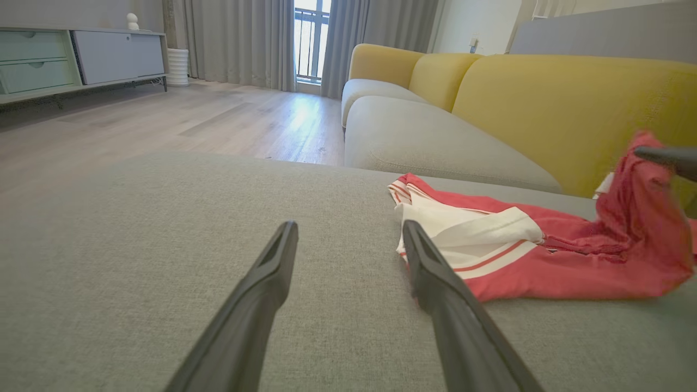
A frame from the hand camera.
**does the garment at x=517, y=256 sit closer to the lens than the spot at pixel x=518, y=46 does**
yes

